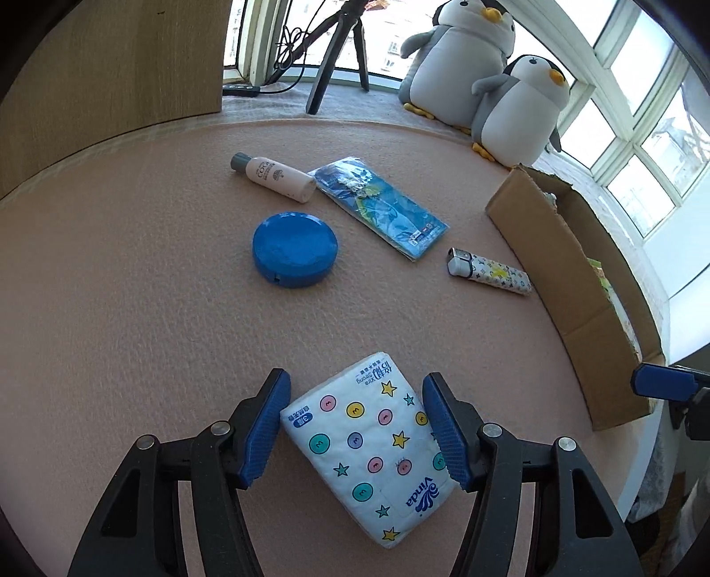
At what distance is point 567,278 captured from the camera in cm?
17.7

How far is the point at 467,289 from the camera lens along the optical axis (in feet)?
0.613

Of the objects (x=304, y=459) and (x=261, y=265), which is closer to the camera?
(x=304, y=459)

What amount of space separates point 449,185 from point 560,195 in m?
0.179

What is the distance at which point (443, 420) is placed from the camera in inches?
3.49

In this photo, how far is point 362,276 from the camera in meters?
0.166

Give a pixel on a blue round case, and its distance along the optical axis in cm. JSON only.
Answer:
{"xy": [294, 249], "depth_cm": 14.7}

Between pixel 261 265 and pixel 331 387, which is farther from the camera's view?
pixel 261 265

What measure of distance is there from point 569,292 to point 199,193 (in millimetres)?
304

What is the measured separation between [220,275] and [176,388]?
0.067m

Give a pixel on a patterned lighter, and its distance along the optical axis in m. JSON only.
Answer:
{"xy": [488, 271], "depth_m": 0.189}

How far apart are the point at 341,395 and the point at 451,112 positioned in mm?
464

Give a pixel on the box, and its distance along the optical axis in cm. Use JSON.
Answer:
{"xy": [555, 249], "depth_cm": 18.3}

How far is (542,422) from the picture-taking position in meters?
0.148

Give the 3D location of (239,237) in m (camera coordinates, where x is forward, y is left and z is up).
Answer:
(0.157, 0.073, 0.041)

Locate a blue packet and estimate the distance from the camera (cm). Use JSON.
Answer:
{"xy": [386, 209], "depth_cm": 19.7}

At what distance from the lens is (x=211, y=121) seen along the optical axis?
225mm

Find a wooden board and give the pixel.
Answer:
(111, 67)

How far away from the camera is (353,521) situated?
97 mm

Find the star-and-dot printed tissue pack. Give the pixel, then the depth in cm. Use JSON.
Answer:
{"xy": [368, 444], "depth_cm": 9.6}

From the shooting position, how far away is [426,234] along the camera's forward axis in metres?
0.194

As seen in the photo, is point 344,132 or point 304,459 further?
point 344,132

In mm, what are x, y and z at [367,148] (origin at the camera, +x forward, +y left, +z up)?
(251, -11, 159)
